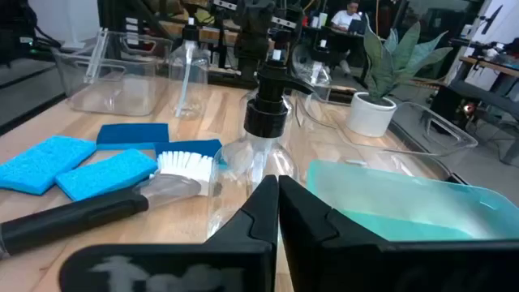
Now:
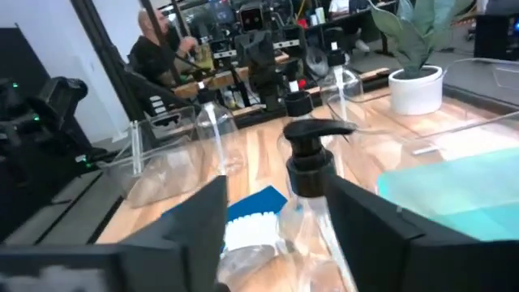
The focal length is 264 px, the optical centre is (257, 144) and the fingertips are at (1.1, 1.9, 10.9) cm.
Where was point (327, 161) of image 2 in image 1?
[281, 110]
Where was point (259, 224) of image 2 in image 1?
[196, 162]
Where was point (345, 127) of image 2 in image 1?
[308, 89]
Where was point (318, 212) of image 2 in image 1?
[257, 153]
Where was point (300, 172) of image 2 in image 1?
[257, 110]
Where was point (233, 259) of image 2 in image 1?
[159, 183]
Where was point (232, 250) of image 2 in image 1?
[163, 173]
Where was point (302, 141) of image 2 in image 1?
[268, 86]
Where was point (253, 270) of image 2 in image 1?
[175, 198]
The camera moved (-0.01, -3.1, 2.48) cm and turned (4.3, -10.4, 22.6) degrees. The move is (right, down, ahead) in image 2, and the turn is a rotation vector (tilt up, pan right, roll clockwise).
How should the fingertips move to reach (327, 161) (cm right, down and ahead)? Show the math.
In image 1: (281, 110)
Lens distortion: small
Corrected for the turn = (281, 110) rotated by (-4.3, 10.4, -22.6) degrees = (317, 113)
Shift in y = 113 - 161 = -48 px
Pixels from centre = 113 - 144 = -31 px
Depth = (focal length * move down - pixels from centre * move ahead) / shift = (264 * (-3.1) - (-31) * 2.48) / (-48) = (-818.4 - (-76.88)) / (-48) = -741.52 / (-48) = 15.4 cm
Right of the camera = (x - centre x) * depth / focal length = (327 - 257) * 15.4 / 264 = 4.1 cm
Down from the camera = (y - centre y) * depth / focal length = (161 - 144) * 15.4 / 264 = 1.0 cm
From the fingertips = (right, down, depth) - fingertips = (4.1, 1.0, 15.4) - (1.1, 1.9, 10.9) = (3.0, -0.9, 4.5) cm
If I closed now, would that point be between the fingertips? no
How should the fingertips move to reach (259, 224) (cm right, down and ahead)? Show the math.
In image 1: (196, 162)
Lens distortion: small
Corrected for the turn = (196, 162) rotated by (-4.3, 10.4, -22.6) degrees = (259, 194)
Shift in y = 194 - 224 = -30 px
Pixels from centre = 194 - 144 = 50 px
Depth = (focal length * move down - pixels from centre * move ahead) / shift = (264 * (-3.1) - 50 * 2.48) / (-30) = (-818.4 - 124) / (-30) = -942.4 / (-30) = 31.4 cm
Right of the camera = (x - centre x) * depth / focal length = (259 - 257) * 31.4 / 264 = 0.2 cm
Down from the camera = (y - centre y) * depth / focal length = (224 - 144) * 31.4 / 264 = 9.5 cm
From the fingertips = (right, down, depth) - fingertips = (0.2, 9.5, 31.4) - (1.1, 1.9, 10.9) = (-0.9, 7.6, 20.5) cm
If I closed now, would that point be between the fingertips? no
